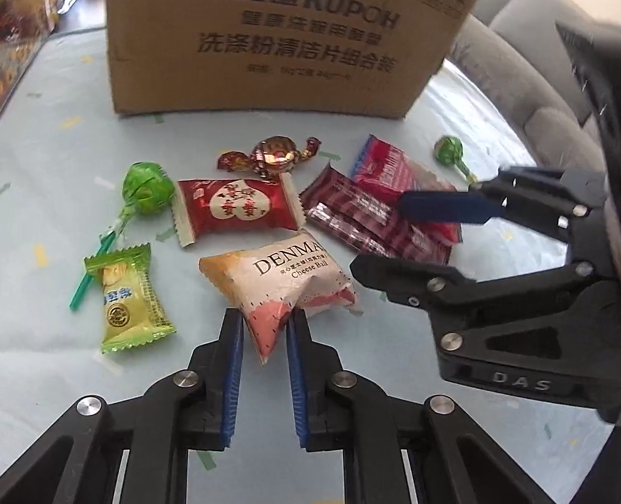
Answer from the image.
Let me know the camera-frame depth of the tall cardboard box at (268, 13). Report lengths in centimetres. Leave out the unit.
13.6
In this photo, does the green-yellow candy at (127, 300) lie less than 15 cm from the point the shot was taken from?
Yes
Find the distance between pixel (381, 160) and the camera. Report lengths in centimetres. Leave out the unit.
19.9
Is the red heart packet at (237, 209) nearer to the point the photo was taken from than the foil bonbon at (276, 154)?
Yes
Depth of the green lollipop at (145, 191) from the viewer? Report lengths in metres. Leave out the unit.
0.126
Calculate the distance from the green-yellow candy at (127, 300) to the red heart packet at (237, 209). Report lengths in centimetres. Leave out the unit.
6.2
